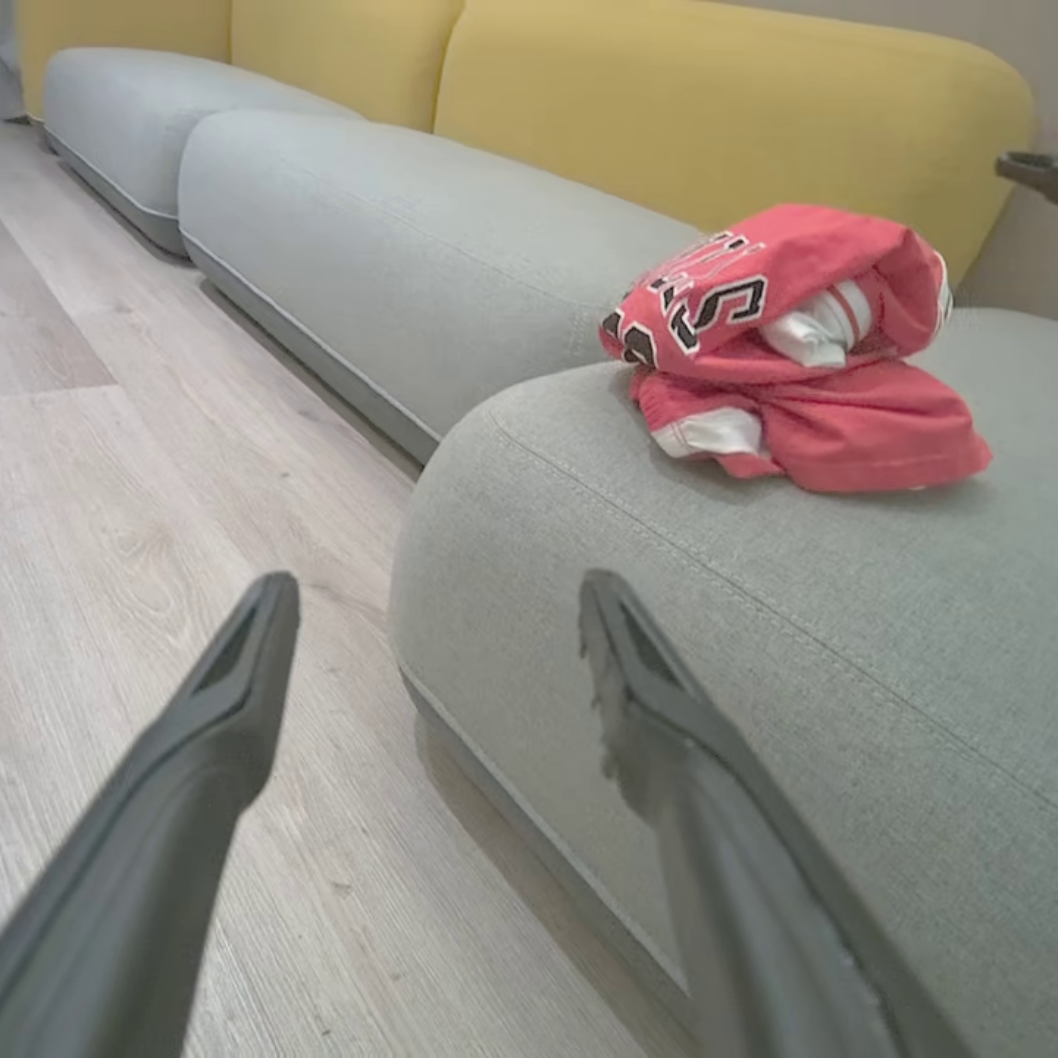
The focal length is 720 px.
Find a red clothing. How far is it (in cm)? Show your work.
Pixel: (857, 428)
Opposite edges: (633, 399), (940, 325)
Apparent span = √((940 − 633)² + (399 − 325)²) = 316 px
Actual span ≈ 17.7 cm
Depth = focal length × actual span ÷ apparent span = 720 × 17.7 ÷ 316 = 40.3 cm
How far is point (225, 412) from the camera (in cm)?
114.2
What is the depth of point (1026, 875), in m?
0.288
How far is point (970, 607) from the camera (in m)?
0.359
